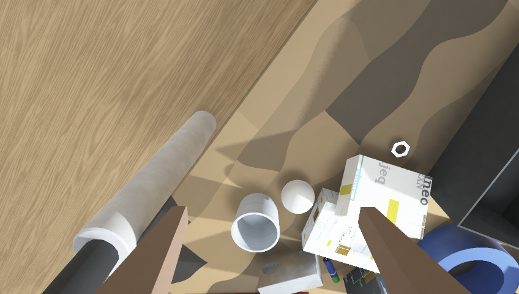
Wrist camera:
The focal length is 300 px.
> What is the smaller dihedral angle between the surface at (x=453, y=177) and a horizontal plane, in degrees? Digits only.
90
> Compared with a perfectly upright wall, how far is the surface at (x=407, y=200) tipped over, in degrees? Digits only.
55
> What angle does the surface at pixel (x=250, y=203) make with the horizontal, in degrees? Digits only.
86
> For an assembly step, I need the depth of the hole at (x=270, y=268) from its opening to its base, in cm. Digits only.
0.7
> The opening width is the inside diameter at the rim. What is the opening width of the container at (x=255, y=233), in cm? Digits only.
5.5
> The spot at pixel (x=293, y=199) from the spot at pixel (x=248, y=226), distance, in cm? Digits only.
9.3
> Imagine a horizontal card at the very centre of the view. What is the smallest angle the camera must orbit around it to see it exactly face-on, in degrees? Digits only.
22
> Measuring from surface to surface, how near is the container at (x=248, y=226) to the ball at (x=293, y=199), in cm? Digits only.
1.4
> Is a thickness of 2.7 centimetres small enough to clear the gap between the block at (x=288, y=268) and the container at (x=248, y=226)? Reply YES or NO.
YES
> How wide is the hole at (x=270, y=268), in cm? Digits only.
2.3
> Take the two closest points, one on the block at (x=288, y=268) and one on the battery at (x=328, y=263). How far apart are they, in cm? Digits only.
0.9
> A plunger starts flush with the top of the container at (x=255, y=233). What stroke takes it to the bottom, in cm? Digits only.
4.7
